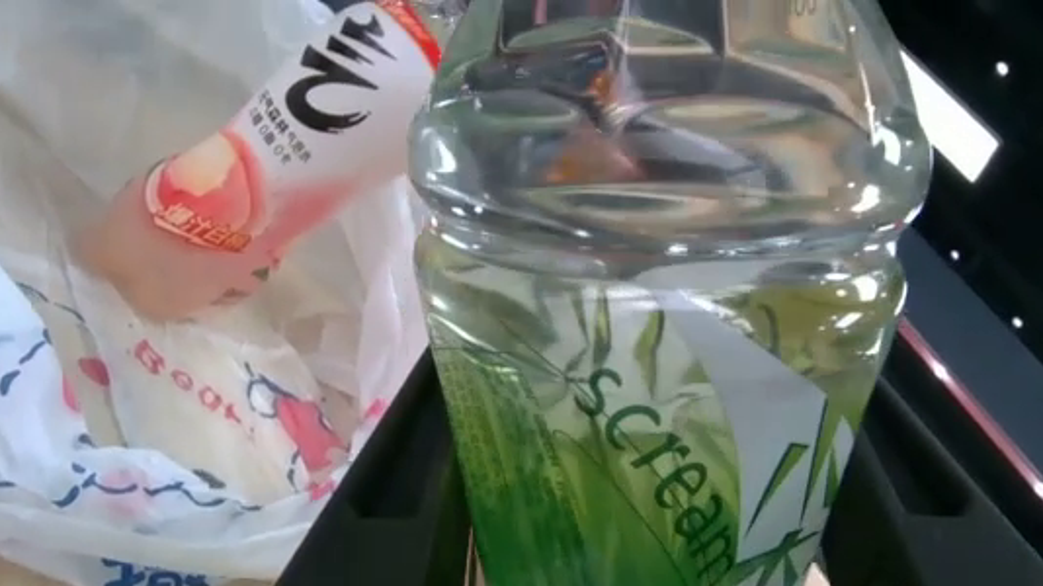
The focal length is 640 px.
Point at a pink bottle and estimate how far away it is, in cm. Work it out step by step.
Location: (209, 215)
Edge pixels: (121, 293), (437, 39)
Span in the image = √((437 − 121)² + (293 − 39)²) = 405 px
Physical span ≈ 17.6 cm
Depth = focal length × physical span ÷ span in the image = 640 × 17.6 ÷ 405 = 27.8 cm
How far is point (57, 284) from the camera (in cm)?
25.5
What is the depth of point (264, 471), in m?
0.29
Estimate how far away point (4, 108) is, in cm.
27.5
